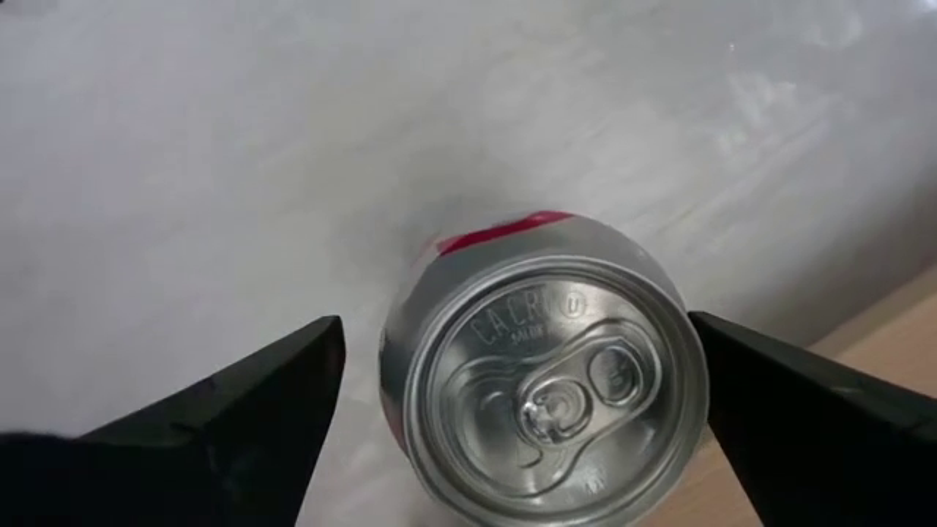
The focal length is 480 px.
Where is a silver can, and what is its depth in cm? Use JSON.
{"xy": [545, 381], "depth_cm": 8.3}
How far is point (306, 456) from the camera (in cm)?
8.6
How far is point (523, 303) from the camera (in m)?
0.082
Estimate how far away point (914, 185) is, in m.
0.208
